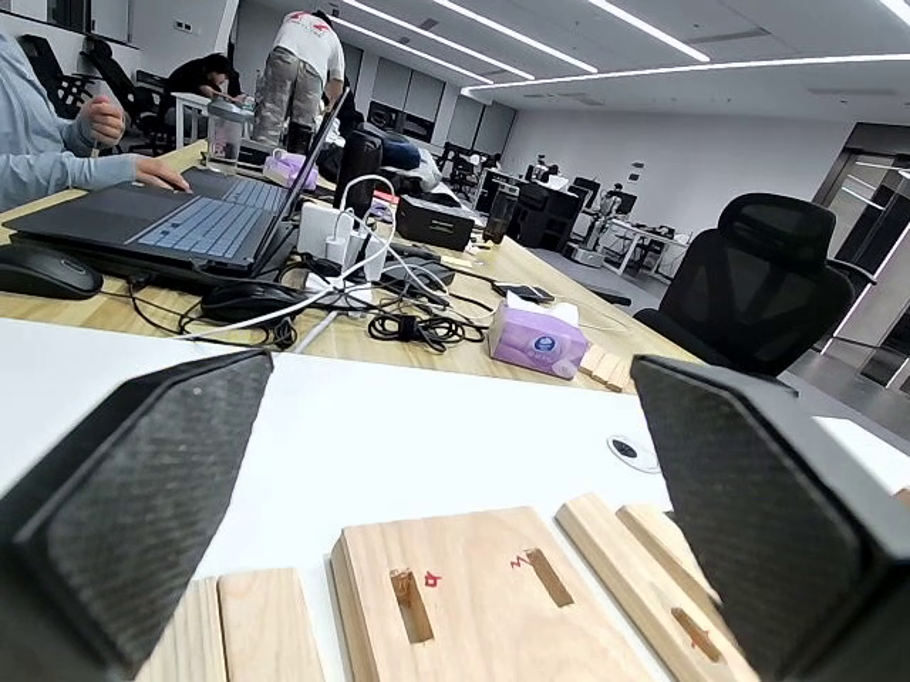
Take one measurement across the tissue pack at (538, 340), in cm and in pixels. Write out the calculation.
Physical size: about 9.5 cm
Edges: (530, 369), (547, 310)
Size in the image = sqrt((547 - 530)^2 + (369 - 310)^2) = 61 px
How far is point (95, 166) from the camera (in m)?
0.796
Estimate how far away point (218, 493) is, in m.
0.075
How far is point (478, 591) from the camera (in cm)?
24.4
